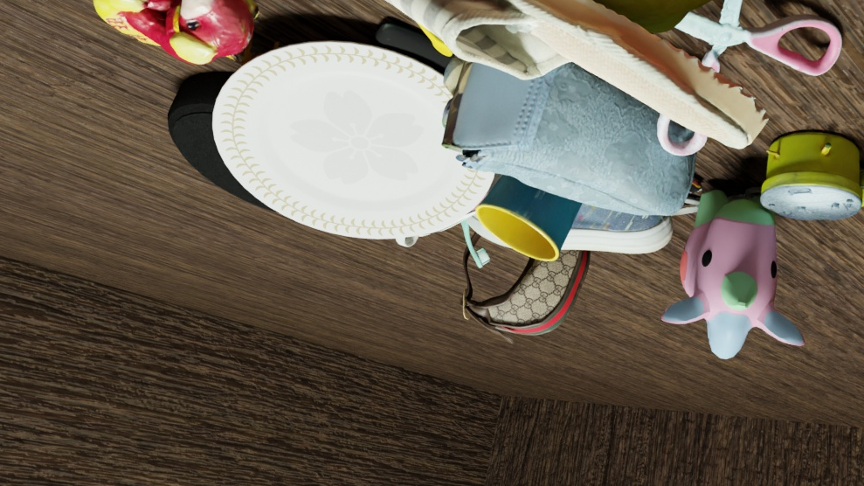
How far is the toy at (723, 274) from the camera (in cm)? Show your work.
Endpoints: (721, 191), (721, 359)
Physical size ≈ 16.1 cm
Apparent size = 359 − 191 = 168 px
Focal length ≈ 800 px
Distance = focal length × physical size / apparent size = 800 × 16.1 / 168 = 76.7 cm
